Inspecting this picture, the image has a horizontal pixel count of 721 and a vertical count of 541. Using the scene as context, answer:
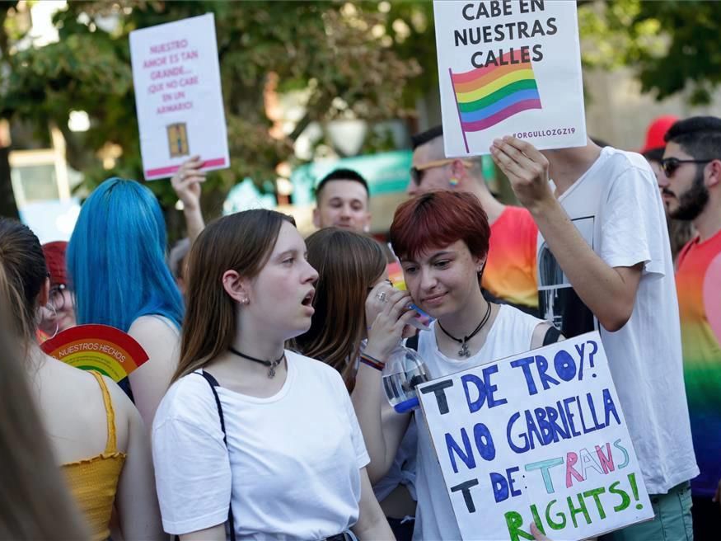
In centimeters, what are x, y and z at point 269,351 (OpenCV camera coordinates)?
(-25, 22, 270)

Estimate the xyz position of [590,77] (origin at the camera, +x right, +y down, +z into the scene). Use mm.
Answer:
(4269, -3588, 18271)

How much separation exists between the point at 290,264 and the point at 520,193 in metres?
0.73

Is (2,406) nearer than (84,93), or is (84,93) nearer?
(2,406)

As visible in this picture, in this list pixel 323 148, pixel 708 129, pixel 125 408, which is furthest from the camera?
pixel 323 148

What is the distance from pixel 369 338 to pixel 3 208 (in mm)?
3749

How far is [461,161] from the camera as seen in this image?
520 centimetres

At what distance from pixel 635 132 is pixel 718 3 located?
9.27 m

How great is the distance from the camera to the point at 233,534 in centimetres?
249

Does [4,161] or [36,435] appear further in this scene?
[4,161]

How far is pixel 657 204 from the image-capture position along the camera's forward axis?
3.10 m

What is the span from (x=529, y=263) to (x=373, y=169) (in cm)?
1092

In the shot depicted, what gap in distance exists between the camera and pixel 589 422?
2903 mm

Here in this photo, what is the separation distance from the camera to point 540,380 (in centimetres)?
289

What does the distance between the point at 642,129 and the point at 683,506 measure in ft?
55.1

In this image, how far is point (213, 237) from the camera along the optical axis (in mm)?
2771

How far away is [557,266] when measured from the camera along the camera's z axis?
10.9 ft

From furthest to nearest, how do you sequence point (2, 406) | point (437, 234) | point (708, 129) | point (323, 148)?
point (323, 148)
point (708, 129)
point (437, 234)
point (2, 406)

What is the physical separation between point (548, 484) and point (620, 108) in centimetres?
1693

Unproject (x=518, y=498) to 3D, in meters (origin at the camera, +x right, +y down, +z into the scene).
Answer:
(0.45, 0.65, 2.82)

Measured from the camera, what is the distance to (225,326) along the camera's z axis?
2693 mm

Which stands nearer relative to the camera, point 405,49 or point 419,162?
point 419,162

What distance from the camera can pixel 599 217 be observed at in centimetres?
314
